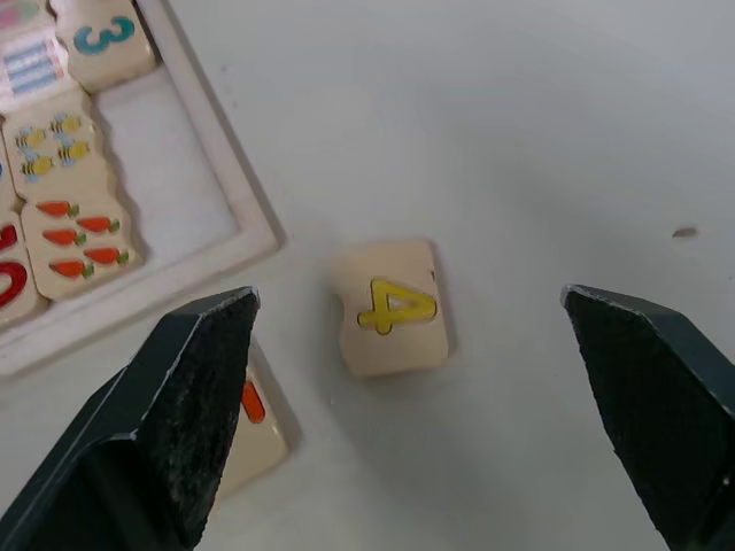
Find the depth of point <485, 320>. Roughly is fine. Approx. 12cm.
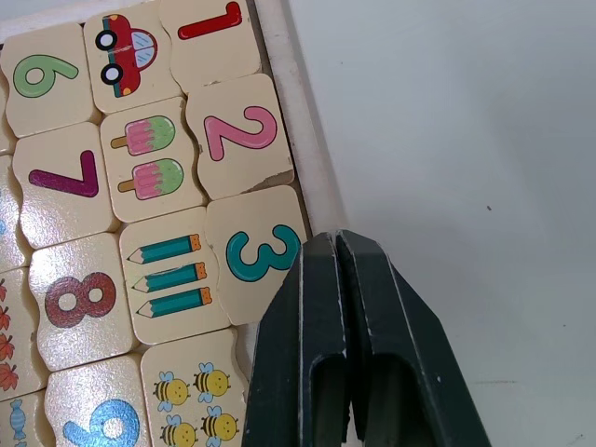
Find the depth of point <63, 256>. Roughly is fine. Approx. 11cm.
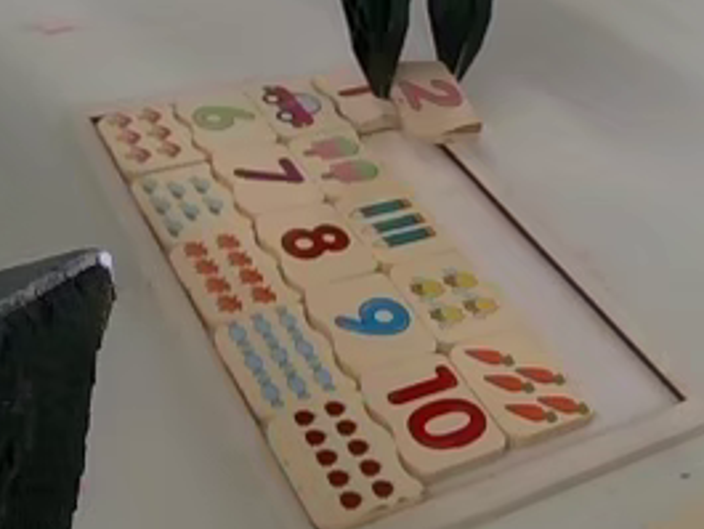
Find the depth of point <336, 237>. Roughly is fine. Approx. 32cm.
